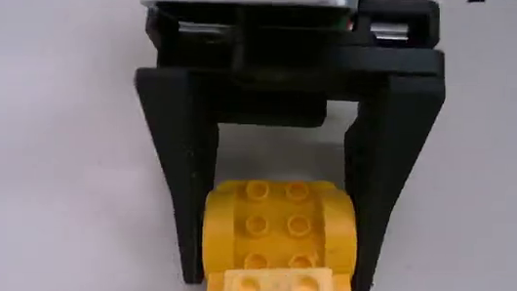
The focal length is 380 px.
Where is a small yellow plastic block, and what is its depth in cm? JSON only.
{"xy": [261, 224], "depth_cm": 13.3}
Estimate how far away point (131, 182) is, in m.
0.19
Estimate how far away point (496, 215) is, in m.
0.17
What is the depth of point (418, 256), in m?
0.16
